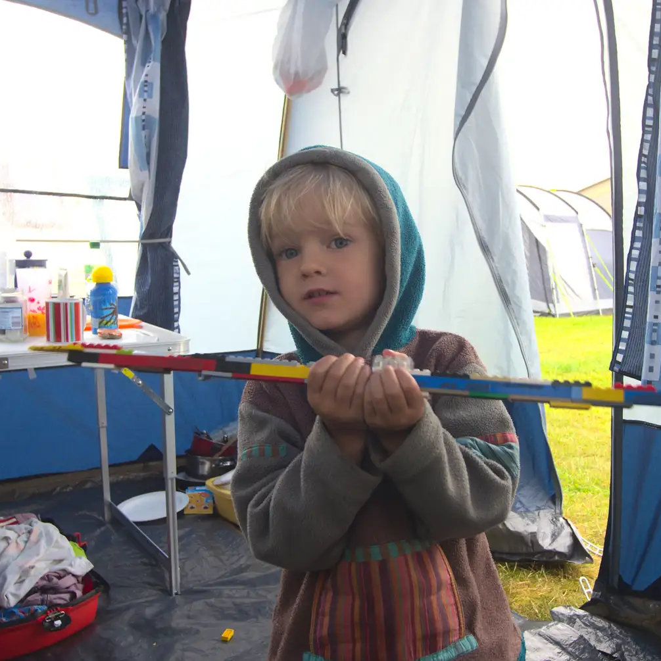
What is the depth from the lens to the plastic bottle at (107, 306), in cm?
230.9
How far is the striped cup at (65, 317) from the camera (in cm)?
204.3
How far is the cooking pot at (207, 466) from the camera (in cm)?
331.8
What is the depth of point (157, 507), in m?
3.049
